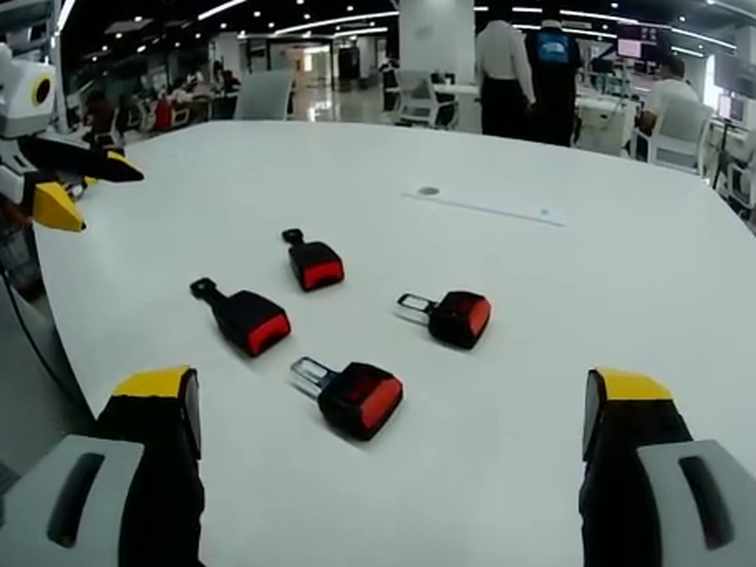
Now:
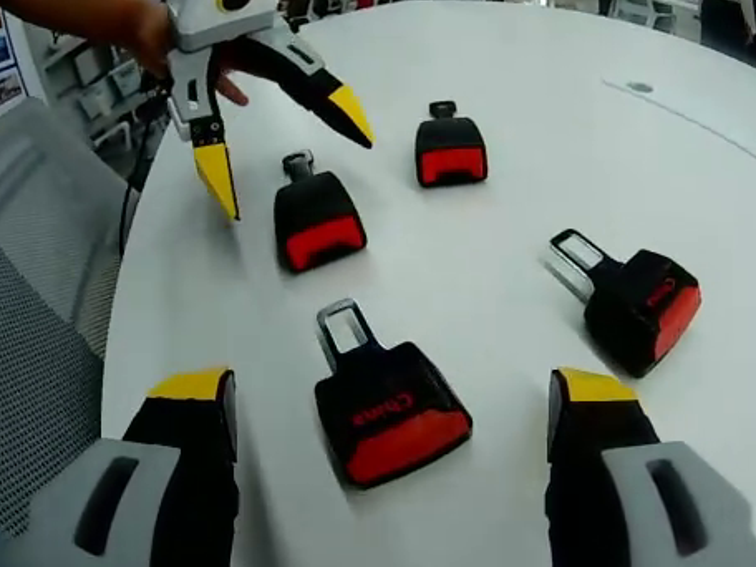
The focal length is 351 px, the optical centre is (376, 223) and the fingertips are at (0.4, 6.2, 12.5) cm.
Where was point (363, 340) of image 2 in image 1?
[325, 371]
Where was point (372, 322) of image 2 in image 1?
[322, 362]
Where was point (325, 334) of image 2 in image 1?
[300, 375]
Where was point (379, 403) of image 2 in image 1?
[358, 385]
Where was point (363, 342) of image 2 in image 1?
[326, 371]
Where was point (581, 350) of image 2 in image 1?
[434, 348]
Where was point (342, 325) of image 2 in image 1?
[309, 367]
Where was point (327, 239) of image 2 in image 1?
[270, 330]
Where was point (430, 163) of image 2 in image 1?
[308, 275]
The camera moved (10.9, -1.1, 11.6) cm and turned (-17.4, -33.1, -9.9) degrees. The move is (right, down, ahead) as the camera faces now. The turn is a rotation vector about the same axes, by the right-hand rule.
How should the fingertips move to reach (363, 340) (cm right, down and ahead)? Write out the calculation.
In image 1: (325, 371)
Lens distortion: too large to triangulate
Depth: about 15.5 cm
Right of the camera: about -0.6 cm
Down from the camera: about 5.4 cm
Offset = (right, down, depth) - fingertips = (-0.6, 5.4, 15.5) - (0.4, 6.2, 12.5) = (-1.0, -0.8, 3.0) cm
Between the fingers? no
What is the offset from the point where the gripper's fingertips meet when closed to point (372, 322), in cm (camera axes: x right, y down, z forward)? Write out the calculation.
In image 1: (322, 362)
Lens distortion: too large to triangulate
Depth: about 17.7 cm
Right of the camera: about -0.2 cm
Down from the camera: about 5.2 cm
Offset = (right, down, depth) - fingertips = (-0.2, 5.2, 17.7) - (0.4, 6.2, 12.5) = (-0.6, -1.0, 5.2) cm
Between the fingers? no
